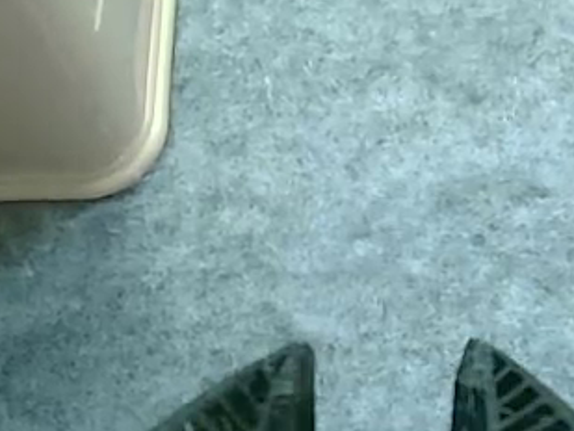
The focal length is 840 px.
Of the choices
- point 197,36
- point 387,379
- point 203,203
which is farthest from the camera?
point 197,36

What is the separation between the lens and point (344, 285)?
0.187 metres

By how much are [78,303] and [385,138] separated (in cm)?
8.0

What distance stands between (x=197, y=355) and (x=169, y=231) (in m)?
0.031

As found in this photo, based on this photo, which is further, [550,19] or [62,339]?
[550,19]

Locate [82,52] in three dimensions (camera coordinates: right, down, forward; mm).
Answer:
(-40, -32, 169)

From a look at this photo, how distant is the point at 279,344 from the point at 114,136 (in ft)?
0.194

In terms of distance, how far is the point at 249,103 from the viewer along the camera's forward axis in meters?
0.210

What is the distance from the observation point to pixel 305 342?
0.598ft

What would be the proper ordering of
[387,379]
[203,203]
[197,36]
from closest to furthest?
[387,379]
[203,203]
[197,36]

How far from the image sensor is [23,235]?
0.202 metres

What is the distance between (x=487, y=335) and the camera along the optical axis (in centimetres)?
17.9

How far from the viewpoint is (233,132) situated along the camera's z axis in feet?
0.680

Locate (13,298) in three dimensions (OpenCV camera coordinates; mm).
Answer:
(-61, 18, 195)

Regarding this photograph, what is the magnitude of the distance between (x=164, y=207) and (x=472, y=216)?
0.237ft

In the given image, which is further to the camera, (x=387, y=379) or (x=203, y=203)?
(x=203, y=203)

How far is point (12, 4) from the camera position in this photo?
148mm

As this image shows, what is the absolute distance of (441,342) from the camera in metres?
0.179

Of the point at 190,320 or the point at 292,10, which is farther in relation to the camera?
the point at 292,10

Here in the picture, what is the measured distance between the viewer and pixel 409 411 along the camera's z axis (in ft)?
0.569

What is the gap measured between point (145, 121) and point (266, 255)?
1.69 inches

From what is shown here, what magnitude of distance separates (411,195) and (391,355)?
0.039 metres

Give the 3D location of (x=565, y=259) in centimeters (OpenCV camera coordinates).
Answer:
(6.3, 1.0, 18.4)
